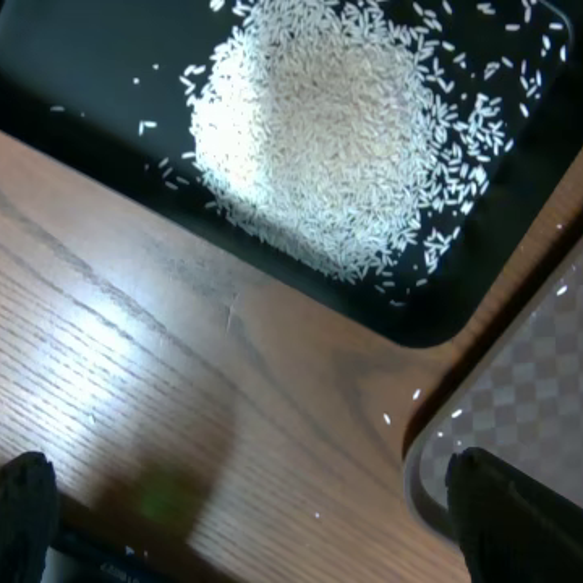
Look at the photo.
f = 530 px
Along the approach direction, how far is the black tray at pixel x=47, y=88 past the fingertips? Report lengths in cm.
Still 19.9 cm.
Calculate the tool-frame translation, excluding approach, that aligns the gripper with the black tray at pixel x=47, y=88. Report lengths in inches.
It's 3.8 in to the left and 2.0 in up.
